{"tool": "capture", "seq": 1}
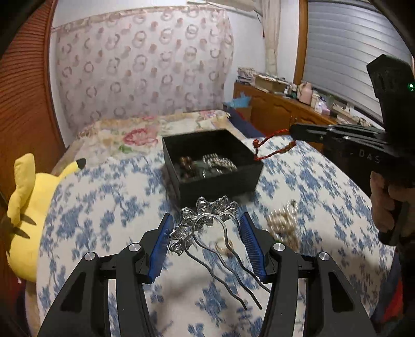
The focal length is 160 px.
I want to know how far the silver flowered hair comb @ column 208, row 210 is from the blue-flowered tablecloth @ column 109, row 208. Estimated: 17.4 centimeters.
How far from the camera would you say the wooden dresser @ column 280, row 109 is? That's 143.7 centimeters.
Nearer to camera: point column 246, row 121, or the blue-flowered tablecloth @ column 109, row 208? The blue-flowered tablecloth @ column 109, row 208 is nearer the lens.
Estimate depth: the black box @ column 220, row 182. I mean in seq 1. I'd say 20.9 centimeters.
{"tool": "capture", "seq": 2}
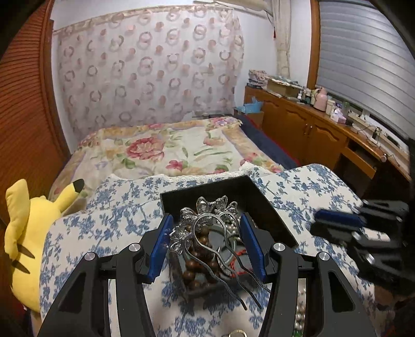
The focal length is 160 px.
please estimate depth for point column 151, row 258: Depth: 7.2 centimeters.
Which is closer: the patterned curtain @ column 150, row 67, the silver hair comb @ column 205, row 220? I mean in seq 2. The silver hair comb is closer to the camera.
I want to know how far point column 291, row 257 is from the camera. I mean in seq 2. I'd estimate 6.5 centimeters.
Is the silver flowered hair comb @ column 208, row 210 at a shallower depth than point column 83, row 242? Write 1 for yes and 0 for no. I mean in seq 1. 1
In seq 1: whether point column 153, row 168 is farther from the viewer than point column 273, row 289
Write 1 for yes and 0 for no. 1
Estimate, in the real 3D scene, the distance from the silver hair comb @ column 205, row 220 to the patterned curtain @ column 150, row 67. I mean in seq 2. roughly 192.1 centimeters
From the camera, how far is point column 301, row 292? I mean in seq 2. 13.6 centimeters from the camera.
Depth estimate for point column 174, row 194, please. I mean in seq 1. Around 24.5 centimeters.
